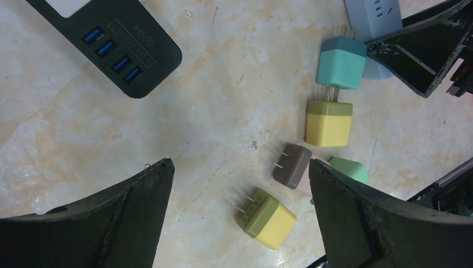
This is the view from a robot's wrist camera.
Counting the yellow plug at (265, 219) and the teal plug at (342, 61), how many lie further left in the image than the teal plug at (342, 61): none or one? -> one
Held up as a printed transparency and seen from its printed side, which side of the teal plug at (342, 61) would the yellow plug at (265, 219) be on, right or left? -> left
